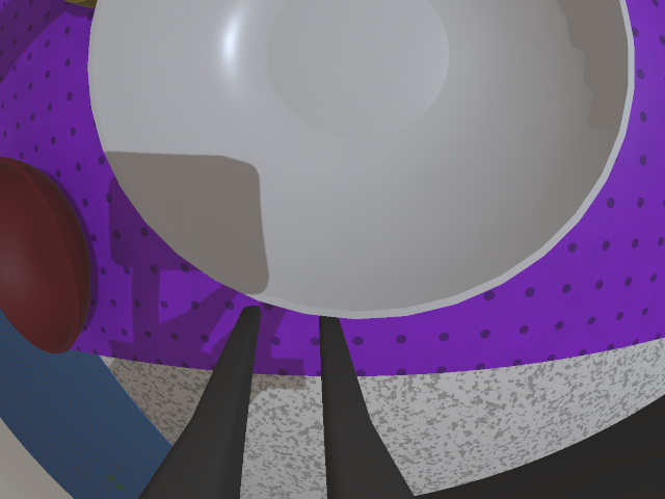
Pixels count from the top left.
| sensor-to-bowl at pixel (362, 138) distance | 0.142 meters |
| the spot at (230, 5) z distance from camera | 0.120 meters |
| range the spot at (178, 283) to the bowl at pixel (362, 138) | 0.129 meters |
